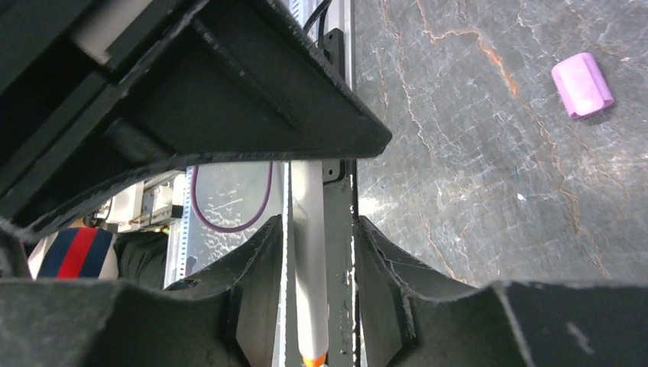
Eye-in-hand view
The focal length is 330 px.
**Question:** What length does the pink cap located at <586, 95> have?
A: 1.4 centimeters B: 2.4 centimeters C: 0.9 centimeters D: 4.0 centimeters
**Answer:** D: 4.0 centimeters

**Question:** If I'm looking through this camera, how far away is the pink cap located at <586, 95>?
A: 14.6 centimeters B: 29.9 centimeters C: 20.9 centimeters D: 42.8 centimeters
**Answer:** C: 20.9 centimeters

